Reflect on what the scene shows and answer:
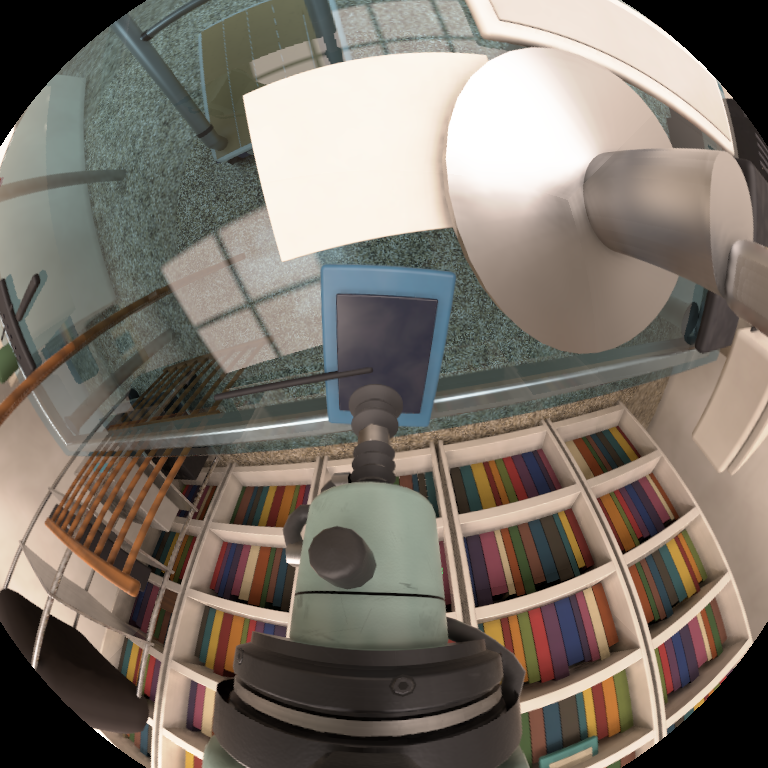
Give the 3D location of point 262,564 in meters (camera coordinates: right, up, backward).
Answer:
(-0.618, -0.918, -1.075)

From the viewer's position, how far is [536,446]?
1363 millimetres

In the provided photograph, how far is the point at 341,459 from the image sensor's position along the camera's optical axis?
4.741ft

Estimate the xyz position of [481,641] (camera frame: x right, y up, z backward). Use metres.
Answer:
(0.021, -0.055, -0.036)

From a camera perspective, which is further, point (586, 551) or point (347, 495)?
point (586, 551)

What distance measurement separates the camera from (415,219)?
0.20 meters

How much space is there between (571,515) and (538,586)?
37.4cm

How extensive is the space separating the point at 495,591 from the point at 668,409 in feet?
6.14

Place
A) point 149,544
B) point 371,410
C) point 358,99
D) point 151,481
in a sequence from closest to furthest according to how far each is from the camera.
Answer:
point 371,410 < point 358,99 < point 151,481 < point 149,544

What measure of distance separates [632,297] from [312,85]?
1.228 feet

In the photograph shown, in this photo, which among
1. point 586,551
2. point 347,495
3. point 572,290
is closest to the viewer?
point 347,495

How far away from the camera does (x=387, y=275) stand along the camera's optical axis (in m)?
0.22

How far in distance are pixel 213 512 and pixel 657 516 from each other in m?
2.41

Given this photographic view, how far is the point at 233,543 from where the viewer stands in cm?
118.4

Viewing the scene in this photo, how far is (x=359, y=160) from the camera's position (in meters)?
0.17

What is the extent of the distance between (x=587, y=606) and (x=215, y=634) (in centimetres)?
166.5

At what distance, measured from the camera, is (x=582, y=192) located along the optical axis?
0.475ft

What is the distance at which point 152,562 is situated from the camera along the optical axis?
2.114 ft

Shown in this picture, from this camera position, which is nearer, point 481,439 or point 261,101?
point 261,101

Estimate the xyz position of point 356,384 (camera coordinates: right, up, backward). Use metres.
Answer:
(-0.028, -0.001, -0.276)

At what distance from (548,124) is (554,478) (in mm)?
1490

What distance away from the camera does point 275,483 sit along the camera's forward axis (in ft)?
4.98

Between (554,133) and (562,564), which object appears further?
(562,564)
